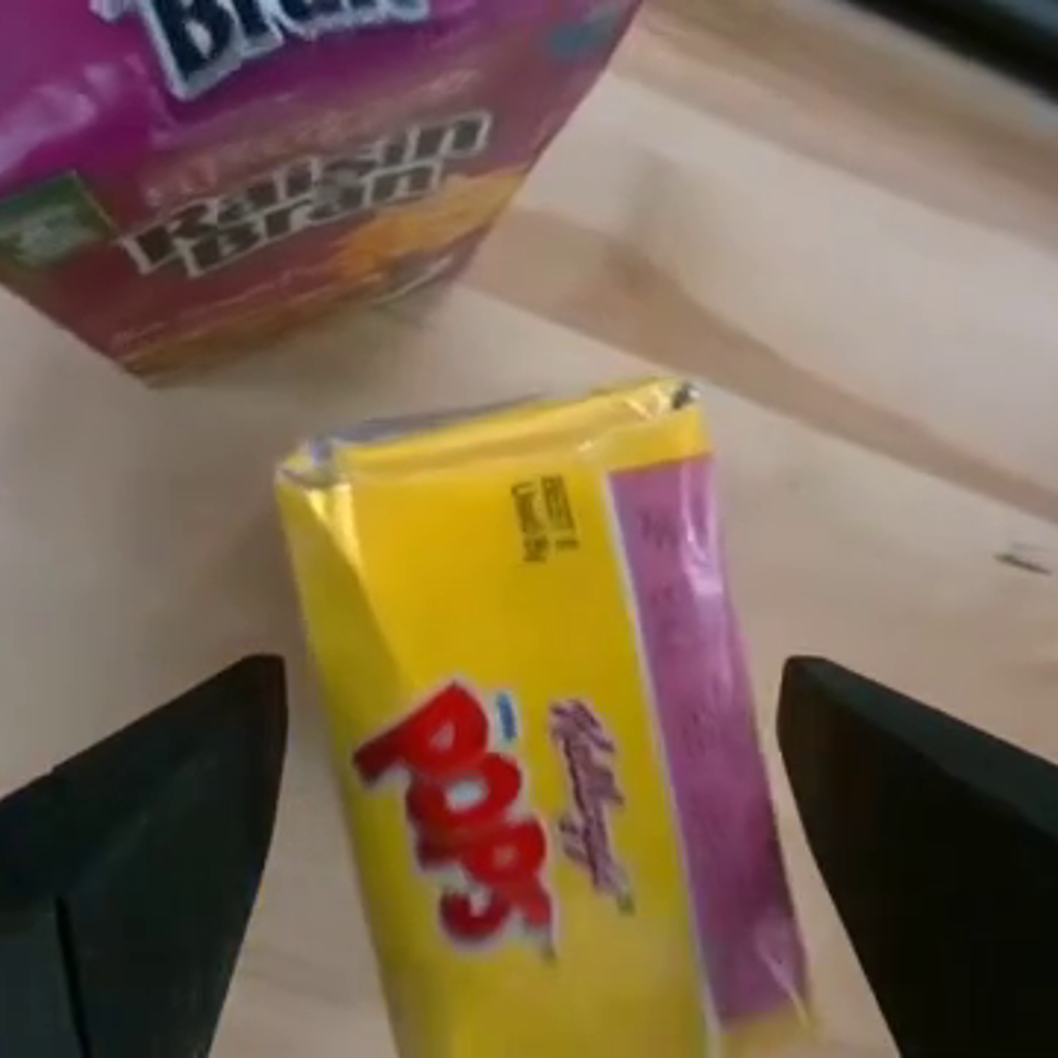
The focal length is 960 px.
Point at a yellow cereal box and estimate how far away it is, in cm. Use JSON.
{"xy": [527, 706], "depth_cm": 9.0}
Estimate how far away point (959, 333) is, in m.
0.22
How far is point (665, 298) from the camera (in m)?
0.21
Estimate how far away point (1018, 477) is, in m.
0.23
